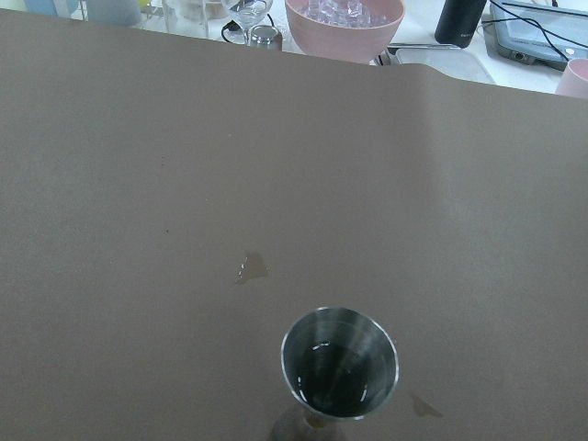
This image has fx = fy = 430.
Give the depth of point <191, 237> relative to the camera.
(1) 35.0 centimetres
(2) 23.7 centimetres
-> 1
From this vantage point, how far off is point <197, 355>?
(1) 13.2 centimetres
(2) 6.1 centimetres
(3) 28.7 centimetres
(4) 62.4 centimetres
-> 3
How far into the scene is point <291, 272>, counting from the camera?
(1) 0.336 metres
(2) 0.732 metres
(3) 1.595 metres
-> 1
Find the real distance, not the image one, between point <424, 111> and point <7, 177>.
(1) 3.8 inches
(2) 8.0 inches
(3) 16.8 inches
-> 3
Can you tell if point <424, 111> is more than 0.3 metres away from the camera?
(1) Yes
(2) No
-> 1
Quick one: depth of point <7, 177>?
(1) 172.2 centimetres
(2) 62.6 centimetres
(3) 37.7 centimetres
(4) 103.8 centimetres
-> 3
